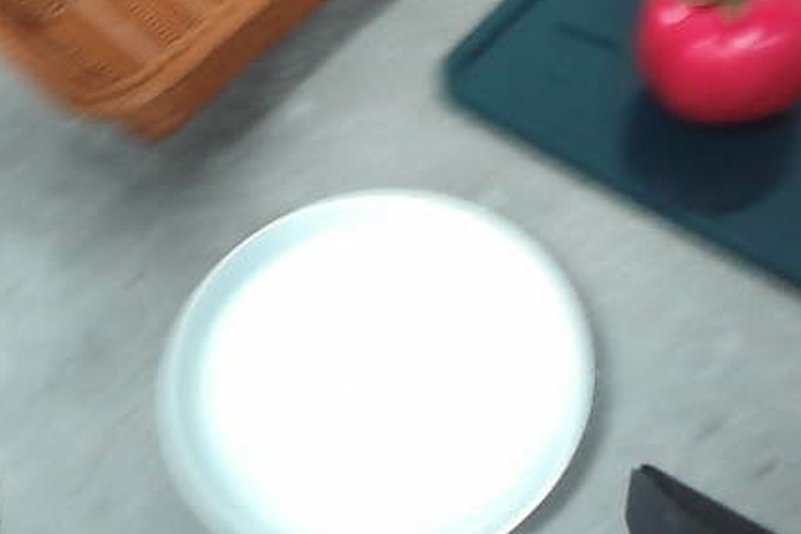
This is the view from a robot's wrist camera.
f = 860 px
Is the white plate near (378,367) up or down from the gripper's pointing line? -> It's down.
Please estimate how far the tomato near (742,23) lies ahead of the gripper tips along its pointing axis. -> About 0.281 m, forward only.
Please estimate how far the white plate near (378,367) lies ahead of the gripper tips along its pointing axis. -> About 0.248 m, forward only.
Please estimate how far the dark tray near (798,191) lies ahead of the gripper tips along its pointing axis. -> About 0.276 m, forward only.
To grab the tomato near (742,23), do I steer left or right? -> Should be right.
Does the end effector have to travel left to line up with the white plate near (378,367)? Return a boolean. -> False
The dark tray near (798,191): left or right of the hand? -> right
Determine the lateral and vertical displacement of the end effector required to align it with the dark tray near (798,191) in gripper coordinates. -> It's 0.220 m right and 0.028 m down in the gripper's frame.
